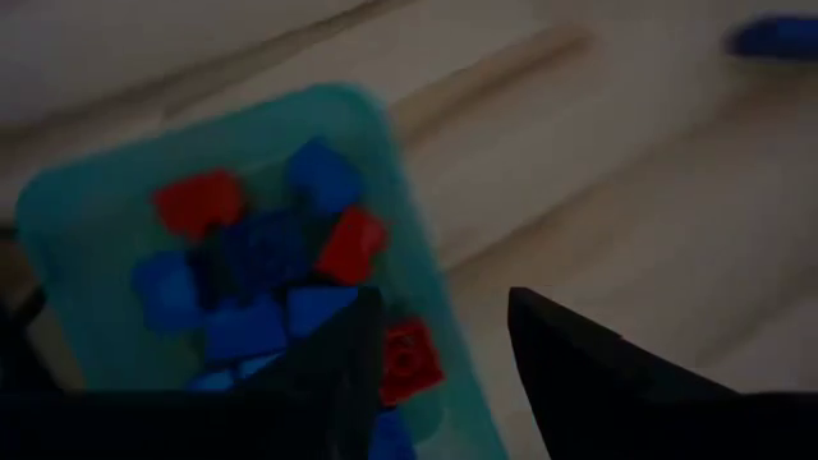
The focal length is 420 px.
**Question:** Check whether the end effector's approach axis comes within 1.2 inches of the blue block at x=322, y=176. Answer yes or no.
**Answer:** no

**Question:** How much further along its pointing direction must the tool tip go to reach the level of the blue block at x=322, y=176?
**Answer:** 8.2 centimetres

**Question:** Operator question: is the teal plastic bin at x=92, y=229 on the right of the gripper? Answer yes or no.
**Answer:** no

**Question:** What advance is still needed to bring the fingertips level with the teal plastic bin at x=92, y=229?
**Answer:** 6.6 centimetres

